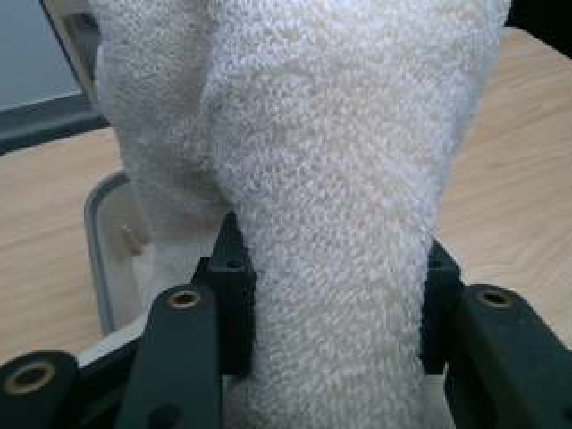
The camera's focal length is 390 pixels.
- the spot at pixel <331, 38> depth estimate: 7.1 cm
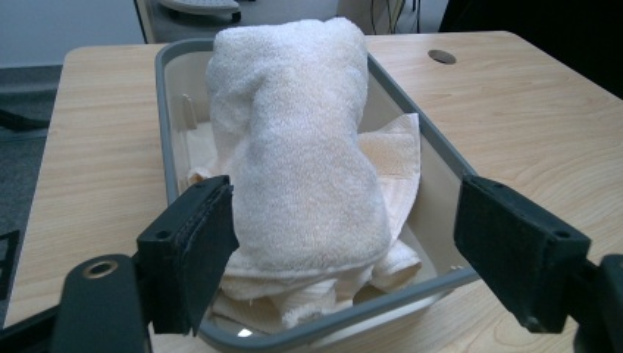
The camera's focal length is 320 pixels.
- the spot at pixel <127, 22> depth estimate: 121.4 cm
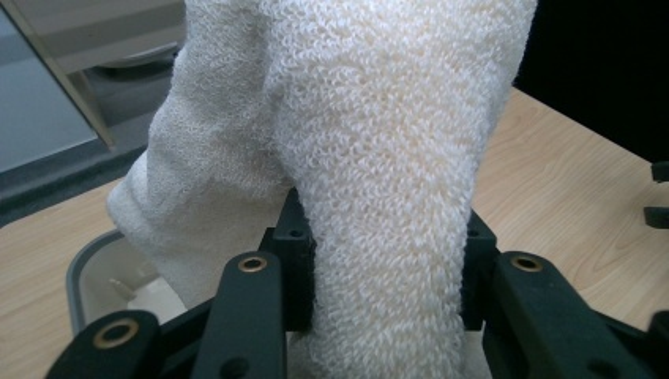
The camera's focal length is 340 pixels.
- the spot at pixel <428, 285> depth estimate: 7.2 cm
